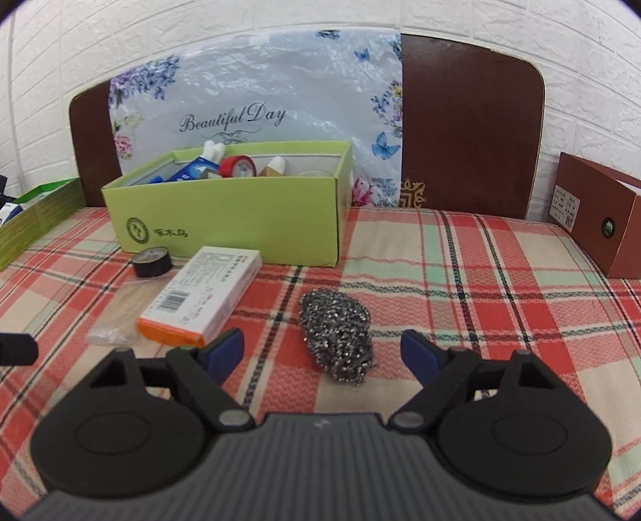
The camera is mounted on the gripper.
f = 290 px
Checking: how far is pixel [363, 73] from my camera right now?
Pixel [363, 73] sits about 32.1 cm away.
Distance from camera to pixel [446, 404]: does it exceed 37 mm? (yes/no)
Yes
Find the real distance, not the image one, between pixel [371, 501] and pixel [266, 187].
Around 23.5 cm, point to point.
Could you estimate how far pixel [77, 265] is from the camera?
30.1 cm, roughly.
